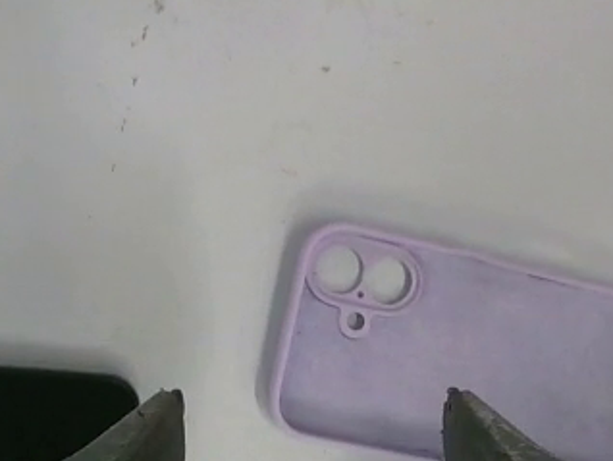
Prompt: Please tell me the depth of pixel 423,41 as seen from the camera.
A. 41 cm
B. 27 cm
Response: B

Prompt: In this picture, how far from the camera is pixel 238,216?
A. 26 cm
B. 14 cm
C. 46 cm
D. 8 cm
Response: A

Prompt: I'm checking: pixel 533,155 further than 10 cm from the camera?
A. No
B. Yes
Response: B

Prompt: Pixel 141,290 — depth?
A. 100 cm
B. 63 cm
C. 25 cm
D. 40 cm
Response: C

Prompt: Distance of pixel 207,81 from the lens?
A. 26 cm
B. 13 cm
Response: A

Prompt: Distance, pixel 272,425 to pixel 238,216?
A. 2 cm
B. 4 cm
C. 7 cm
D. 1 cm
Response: C

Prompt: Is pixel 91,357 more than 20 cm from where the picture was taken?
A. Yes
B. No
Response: A

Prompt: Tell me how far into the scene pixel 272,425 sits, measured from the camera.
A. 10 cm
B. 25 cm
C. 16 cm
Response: B

